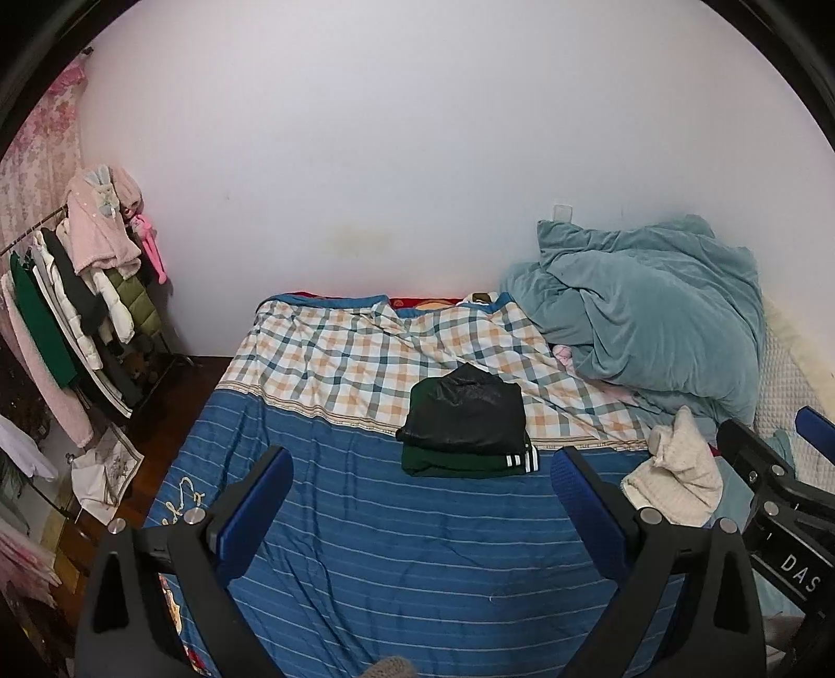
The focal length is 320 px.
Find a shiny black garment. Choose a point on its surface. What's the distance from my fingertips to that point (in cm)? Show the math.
Where the fingertips would meet: at (418, 440), depth ≈ 13.1 cm
Shiny black garment: at (467, 412), depth ≈ 70.7 cm
Forward = object depth - fingertip depth = 70.7 - 13.1 = 57.6 cm
Right of the fingertips ≈ 10.9 cm
Down from the fingertips ≈ 9.1 cm
Straight-line distance = √(forward² + right² + down²) = √(57.6² + 10.9² + 9.1²) = 59.3 cm
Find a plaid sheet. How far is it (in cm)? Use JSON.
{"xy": [366, 360], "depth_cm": 99.6}
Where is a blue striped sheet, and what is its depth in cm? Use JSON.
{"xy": [418, 548], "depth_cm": 56.1}
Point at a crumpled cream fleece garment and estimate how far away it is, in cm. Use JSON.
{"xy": [679, 475], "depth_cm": 55.2}
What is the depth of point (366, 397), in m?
0.886
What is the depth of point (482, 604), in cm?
46.0
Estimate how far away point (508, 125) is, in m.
0.815
